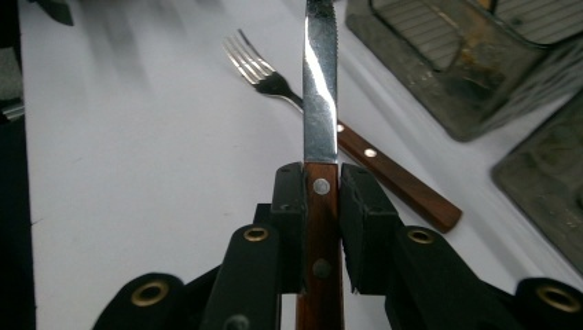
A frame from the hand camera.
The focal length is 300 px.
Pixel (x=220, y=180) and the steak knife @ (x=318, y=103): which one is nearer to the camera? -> the steak knife @ (x=318, y=103)
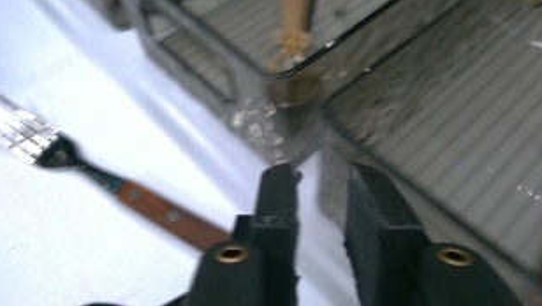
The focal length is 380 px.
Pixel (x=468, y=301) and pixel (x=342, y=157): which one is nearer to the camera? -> pixel (x=468, y=301)
